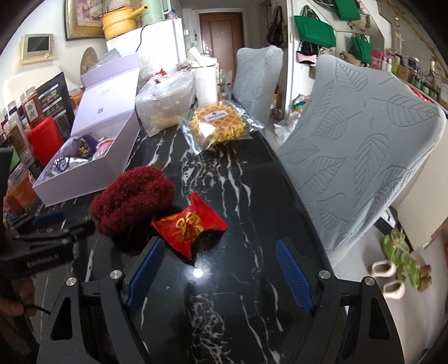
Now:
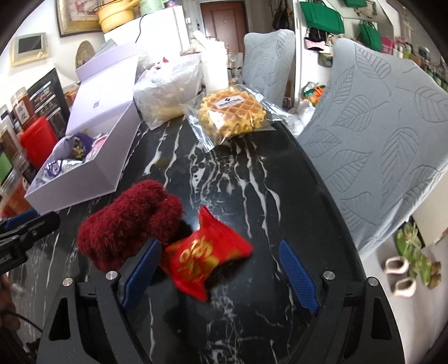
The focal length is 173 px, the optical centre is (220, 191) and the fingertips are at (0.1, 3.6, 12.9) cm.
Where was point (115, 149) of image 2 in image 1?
[119, 151]
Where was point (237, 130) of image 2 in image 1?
[220, 138]
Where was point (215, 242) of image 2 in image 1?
[202, 215]
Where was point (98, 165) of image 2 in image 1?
[106, 163]
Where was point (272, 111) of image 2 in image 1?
[250, 123]
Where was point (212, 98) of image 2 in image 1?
[202, 112]
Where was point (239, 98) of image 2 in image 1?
[223, 112]
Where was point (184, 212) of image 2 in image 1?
[176, 199]
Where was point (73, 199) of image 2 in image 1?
[79, 191]
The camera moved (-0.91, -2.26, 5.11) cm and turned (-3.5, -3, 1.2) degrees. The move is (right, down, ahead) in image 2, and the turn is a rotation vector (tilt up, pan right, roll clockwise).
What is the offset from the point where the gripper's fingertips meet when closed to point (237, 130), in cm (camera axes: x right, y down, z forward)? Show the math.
Match in image 1: (220, 138)
Lens distortion: small
With the camera's turn undone = (220, 138) rotated by (3.5, 3, -1.2) degrees = (228, 126)
Parallax in x = 228 − 237 = -9 px, too small to triangulate
Depth ≈ 20.6 cm
Right of the camera ≈ 2.1 cm
Down from the camera ≈ -7.7 cm
Offset = (right, down, depth) − fingertips = (2.1, -7.7, 20.6) − (0.1, 3.6, 12.9) = (2.0, -11.3, 7.7) cm
Would closing now pinch that exact spot? no
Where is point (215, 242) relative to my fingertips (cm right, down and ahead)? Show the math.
Match in image 1: (202, 215)
Lens distortion: small
With the camera's turn undone = (202, 215) rotated by (3.5, 3, -1.2) degrees = (212, 205)
Parallax in y = 205 − 242 = -37 px
Pixels from centre = 205 − 191 = 14 px
Depth = (focal length × move down − pixels from centre × move ahead) ÷ parallax = (173 × (-2.26) − 14 × 5.11) ÷ (-37) = (-390.98 − 71.54) ÷ (-37) = -462.52 ÷ (-37) = 12.5 cm
Right of the camera = (x − centre x) × depth ÷ focal length = (215 − 220) × 12.5 ÷ 173 = -0.4 cm
Down from the camera = (y − centre y) × depth ÷ focal length = (242 − 191) × 12.5 ÷ 173 = 3.7 cm
Offset = (right, down, depth) − fingertips = (-0.4, 3.7, 12.5) − (0.1, 3.6, 12.9) = (-0.5, 0.1, -0.4) cm
Would closing now pinch that exact spot? yes
